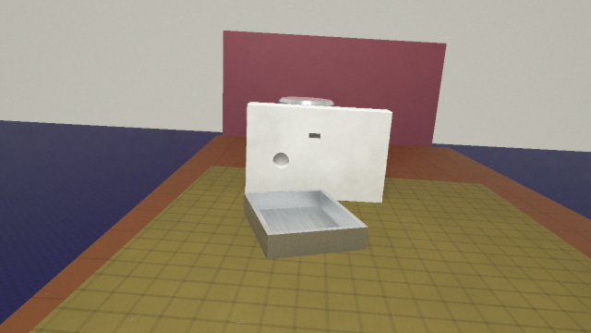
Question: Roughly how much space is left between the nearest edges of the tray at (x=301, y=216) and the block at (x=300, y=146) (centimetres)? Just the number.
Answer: 2.5

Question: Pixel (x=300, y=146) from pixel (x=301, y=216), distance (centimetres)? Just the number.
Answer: 8.8

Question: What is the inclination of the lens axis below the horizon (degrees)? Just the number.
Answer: 14

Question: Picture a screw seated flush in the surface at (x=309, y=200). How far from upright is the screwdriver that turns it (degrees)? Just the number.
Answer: 90

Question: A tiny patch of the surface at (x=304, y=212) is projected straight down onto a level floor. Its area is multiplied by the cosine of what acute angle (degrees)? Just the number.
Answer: 1

